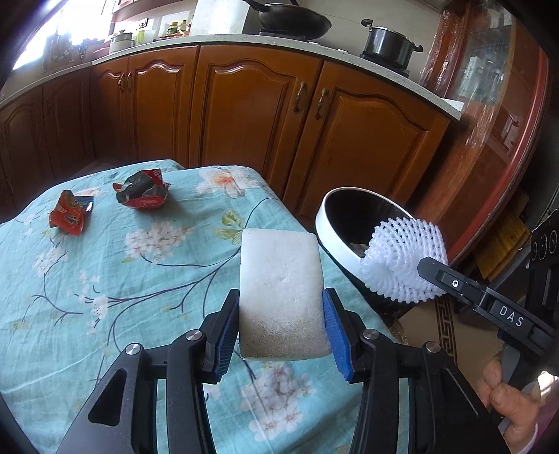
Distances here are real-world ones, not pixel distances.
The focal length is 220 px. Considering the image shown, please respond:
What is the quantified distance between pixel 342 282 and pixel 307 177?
2.016 ft

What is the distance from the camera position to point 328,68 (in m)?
0.501

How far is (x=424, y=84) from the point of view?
720mm

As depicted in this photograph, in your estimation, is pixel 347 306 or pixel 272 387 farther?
pixel 347 306

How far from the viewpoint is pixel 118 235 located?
0.212m

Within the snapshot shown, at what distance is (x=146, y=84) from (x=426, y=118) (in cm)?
112.3

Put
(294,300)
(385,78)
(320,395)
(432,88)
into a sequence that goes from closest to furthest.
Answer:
(294,300)
(320,395)
(385,78)
(432,88)

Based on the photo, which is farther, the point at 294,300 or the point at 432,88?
the point at 432,88

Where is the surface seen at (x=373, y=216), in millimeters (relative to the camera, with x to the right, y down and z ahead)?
(176, -45, 388)

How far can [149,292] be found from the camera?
0.178 m

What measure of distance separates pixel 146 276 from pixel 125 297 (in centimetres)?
3.2

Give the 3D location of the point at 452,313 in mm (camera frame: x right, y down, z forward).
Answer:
(949, 405, 874)

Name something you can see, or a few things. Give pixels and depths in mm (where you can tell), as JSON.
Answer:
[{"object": "teal floral cloth", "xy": [105, 279], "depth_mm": 170}, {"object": "white foam block", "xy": [281, 279], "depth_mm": 123}, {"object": "net", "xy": [402, 258]}]

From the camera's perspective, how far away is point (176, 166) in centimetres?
45.5

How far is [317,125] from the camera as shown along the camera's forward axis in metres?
0.640

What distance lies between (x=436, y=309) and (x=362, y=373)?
1.153 m

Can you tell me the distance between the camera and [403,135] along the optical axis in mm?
566

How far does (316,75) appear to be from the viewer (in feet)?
1.722
